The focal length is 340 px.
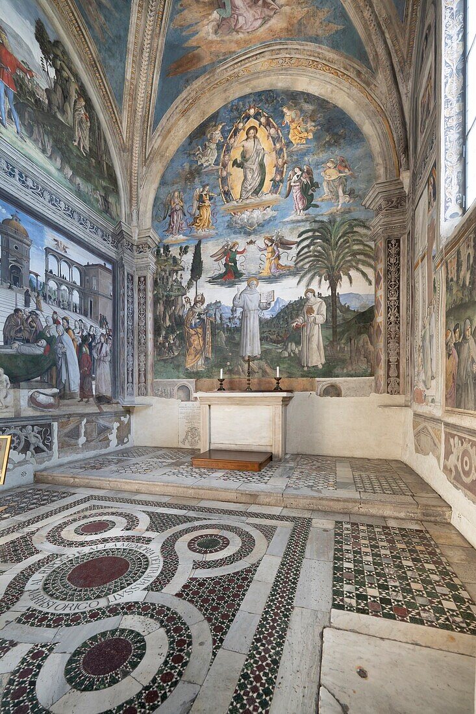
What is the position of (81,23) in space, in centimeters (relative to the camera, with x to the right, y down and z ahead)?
(-340, -726, 732)

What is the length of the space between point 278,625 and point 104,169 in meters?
9.74

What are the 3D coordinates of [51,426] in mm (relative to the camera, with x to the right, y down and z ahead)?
(-3633, 1361, 6566)

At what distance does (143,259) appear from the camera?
9.35 m

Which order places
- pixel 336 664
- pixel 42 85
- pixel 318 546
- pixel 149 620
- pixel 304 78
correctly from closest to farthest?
pixel 336 664 < pixel 149 620 < pixel 318 546 < pixel 42 85 < pixel 304 78

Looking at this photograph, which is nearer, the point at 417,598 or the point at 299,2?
the point at 417,598

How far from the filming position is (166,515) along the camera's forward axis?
4422mm

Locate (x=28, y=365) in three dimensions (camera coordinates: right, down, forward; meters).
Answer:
(-3.82, 0.15, 6.14)

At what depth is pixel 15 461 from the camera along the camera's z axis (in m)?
5.73

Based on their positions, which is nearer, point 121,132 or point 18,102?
point 18,102

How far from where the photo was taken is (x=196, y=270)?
9031 millimetres

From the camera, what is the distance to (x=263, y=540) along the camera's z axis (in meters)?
3.68

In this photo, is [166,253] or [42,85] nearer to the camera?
[42,85]

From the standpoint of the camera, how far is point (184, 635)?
2266 mm

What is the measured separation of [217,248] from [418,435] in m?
6.37

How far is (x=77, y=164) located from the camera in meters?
7.55

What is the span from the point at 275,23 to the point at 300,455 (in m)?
10.1

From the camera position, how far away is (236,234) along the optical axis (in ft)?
28.7

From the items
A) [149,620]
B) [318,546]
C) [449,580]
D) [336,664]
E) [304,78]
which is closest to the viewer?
[336,664]

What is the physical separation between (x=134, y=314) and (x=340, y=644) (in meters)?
8.52

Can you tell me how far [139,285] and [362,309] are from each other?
593cm

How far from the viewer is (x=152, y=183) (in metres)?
9.54

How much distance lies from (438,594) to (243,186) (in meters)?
8.93
